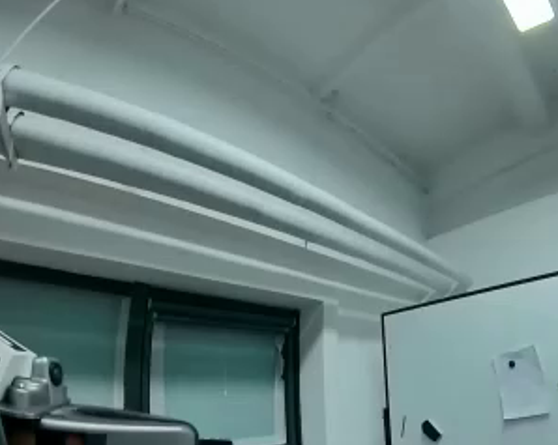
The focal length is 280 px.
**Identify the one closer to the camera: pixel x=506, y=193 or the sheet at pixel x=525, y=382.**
The sheet at pixel x=525, y=382

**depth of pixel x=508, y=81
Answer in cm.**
157.3 cm

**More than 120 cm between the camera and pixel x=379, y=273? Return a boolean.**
True

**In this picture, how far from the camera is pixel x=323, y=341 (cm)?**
149.8 cm

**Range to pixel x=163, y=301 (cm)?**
149.1 cm

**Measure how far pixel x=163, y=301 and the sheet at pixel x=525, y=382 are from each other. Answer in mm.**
1765 mm

